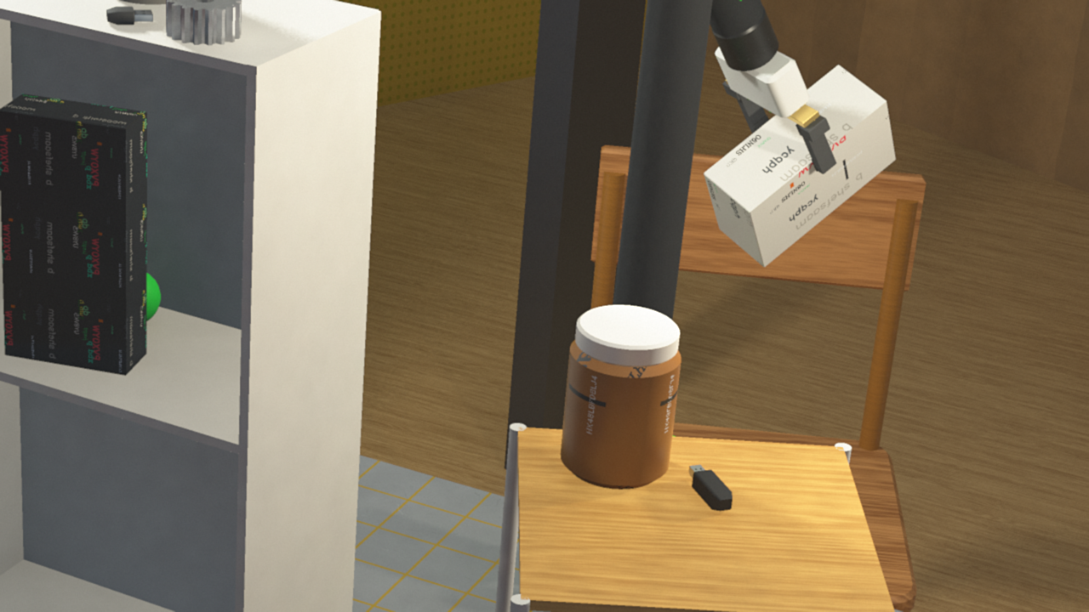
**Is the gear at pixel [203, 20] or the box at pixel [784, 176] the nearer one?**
the gear

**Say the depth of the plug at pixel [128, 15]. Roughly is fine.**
1.4 m

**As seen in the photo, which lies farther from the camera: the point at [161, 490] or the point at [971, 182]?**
the point at [971, 182]

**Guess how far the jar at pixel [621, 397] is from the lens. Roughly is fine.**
1.3 m

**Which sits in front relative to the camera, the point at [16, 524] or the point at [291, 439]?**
the point at [291, 439]

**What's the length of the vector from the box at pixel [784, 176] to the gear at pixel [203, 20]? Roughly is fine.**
0.7 m

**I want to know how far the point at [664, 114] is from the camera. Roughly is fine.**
1.6 m

